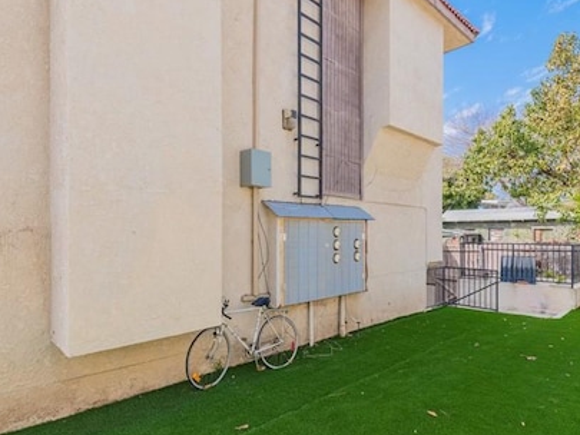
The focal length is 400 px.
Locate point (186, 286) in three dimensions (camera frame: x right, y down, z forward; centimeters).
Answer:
(-114, 77, 438)

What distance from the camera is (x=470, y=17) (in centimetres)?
966

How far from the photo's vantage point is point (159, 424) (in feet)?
12.3

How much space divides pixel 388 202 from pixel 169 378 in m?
5.55

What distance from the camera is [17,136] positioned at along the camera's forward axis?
3811 millimetres

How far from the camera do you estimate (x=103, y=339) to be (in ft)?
12.4

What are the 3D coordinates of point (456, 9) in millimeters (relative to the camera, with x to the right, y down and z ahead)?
(3761, -4693, 9072)

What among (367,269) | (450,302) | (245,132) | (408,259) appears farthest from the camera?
(450,302)

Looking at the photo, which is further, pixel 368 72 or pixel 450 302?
pixel 450 302

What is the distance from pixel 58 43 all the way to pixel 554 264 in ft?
43.6

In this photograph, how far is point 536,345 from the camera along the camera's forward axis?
6262mm

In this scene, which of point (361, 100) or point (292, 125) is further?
point (361, 100)

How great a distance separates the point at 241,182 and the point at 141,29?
2.19 meters

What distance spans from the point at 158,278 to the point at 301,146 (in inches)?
131

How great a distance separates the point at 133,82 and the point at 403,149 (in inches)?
223

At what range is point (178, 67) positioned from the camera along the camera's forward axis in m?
4.41

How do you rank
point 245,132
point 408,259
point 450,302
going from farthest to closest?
point 450,302, point 408,259, point 245,132

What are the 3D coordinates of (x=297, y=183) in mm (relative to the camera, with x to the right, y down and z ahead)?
(122, -535, 6415)

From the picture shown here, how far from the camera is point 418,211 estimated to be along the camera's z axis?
9235mm

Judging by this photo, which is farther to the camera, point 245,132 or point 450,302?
point 450,302

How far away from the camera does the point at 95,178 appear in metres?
3.76

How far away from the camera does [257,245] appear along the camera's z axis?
575 centimetres

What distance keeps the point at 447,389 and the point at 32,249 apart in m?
4.68
